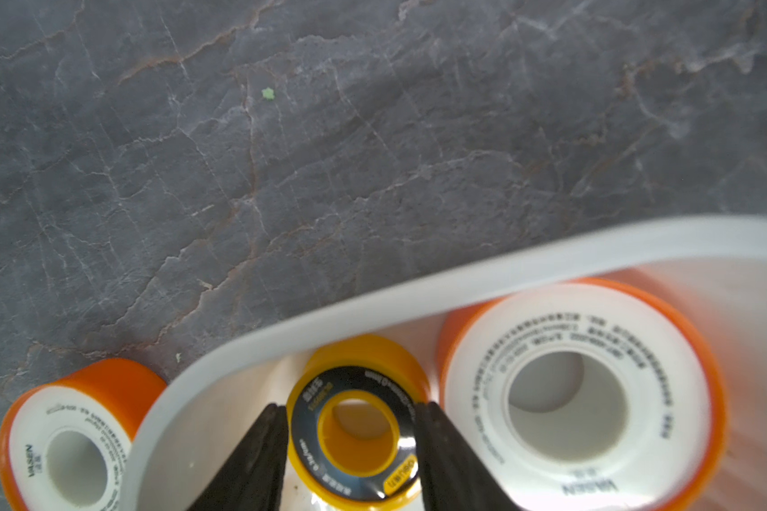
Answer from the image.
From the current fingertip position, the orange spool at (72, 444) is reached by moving 12.6 cm left, 4.9 cm down and 2.1 cm forward.
